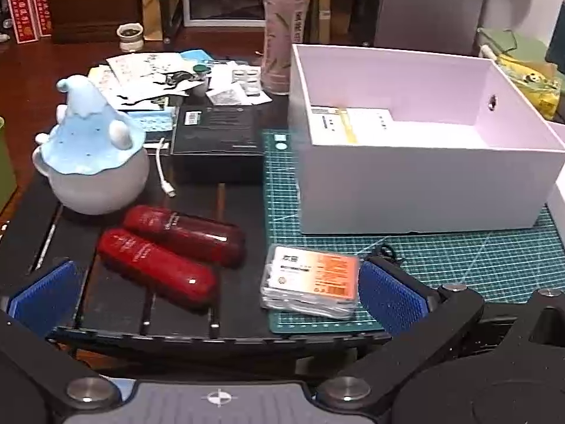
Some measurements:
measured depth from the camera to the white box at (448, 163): 14.5 in
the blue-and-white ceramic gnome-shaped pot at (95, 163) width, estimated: 4.4 in
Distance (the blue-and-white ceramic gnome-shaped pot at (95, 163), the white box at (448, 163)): 13.2 in
